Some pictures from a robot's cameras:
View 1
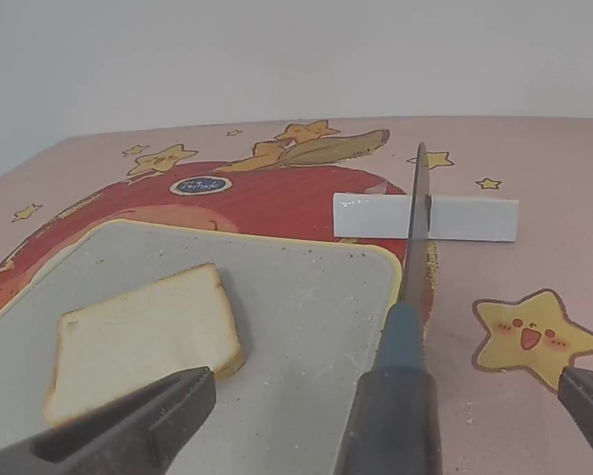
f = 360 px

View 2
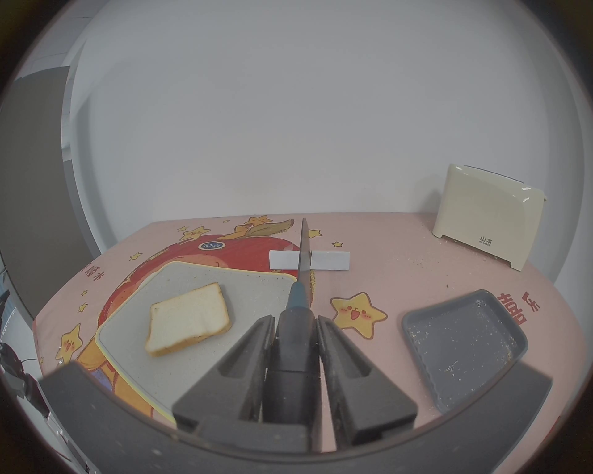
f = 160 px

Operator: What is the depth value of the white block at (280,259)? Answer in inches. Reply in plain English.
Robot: Roughly 9.1 inches from the viewpoint.
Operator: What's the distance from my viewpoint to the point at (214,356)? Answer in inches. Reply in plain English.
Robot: Around 4.7 inches.
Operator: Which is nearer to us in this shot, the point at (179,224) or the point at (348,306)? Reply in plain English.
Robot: It looks like the point at (348,306) is nearer.
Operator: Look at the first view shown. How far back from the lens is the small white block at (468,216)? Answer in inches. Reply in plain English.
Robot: Maybe 7.9 inches.
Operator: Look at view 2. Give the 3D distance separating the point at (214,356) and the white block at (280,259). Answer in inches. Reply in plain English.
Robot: My estimate is 5.9 inches.
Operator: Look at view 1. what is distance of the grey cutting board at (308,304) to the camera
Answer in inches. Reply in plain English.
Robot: Its depth is about 7.5 inches.
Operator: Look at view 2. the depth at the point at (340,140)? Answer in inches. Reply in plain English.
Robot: That's 14.1 inches.
